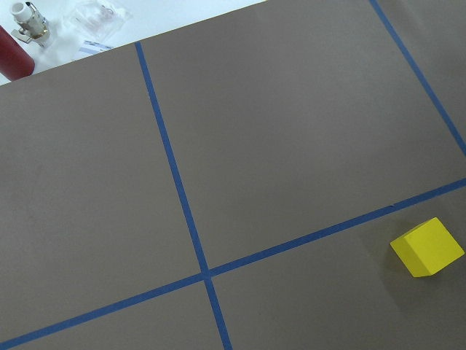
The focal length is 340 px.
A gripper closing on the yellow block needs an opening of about 64 mm.
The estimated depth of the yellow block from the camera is 395 mm.
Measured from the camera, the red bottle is 611 mm away.
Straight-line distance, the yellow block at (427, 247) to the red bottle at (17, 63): 717 mm.
